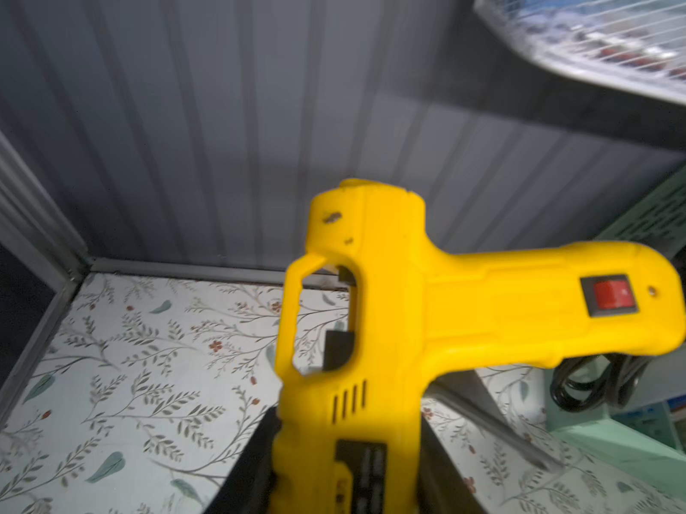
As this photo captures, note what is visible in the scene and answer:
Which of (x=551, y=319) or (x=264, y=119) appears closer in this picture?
(x=551, y=319)

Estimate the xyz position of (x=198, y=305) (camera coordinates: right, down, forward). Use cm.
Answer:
(-20.2, 6.3, 40.2)

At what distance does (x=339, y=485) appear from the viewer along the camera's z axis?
0.063 metres

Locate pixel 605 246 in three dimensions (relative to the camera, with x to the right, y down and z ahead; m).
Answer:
(0.082, -0.003, 0.091)

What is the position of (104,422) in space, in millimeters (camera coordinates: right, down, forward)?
(-259, 169, 309)

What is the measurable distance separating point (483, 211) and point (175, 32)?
15.48 inches

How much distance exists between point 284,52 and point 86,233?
0.372 m

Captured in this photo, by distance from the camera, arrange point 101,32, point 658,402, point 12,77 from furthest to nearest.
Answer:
point 658,402, point 12,77, point 101,32

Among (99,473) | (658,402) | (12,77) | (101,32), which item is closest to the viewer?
(101,32)

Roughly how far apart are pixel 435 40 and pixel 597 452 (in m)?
0.498

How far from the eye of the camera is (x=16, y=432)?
291 millimetres

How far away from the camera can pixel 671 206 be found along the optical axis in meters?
0.353

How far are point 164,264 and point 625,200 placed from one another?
66.9 cm

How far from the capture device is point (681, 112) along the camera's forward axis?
0.305 metres

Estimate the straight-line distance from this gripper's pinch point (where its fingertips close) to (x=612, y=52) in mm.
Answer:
204

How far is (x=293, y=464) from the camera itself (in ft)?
0.213

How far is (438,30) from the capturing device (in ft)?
0.797

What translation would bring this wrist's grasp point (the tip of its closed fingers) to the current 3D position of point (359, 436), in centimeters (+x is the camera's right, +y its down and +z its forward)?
(0.5, -1.3, -3.0)

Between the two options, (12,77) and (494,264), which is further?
(12,77)

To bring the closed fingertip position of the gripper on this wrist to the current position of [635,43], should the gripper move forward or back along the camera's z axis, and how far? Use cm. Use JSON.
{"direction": "forward", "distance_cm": 5.2}

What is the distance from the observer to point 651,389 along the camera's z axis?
1.117 ft

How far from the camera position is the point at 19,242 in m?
0.347

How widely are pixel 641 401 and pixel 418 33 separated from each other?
0.460 m

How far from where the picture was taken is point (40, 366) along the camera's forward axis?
32.6 cm

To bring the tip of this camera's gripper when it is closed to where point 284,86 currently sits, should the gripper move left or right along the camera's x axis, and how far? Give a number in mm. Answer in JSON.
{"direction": "left", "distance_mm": 54}

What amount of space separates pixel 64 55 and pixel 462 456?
56.0cm

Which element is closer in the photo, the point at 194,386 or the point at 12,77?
the point at 12,77
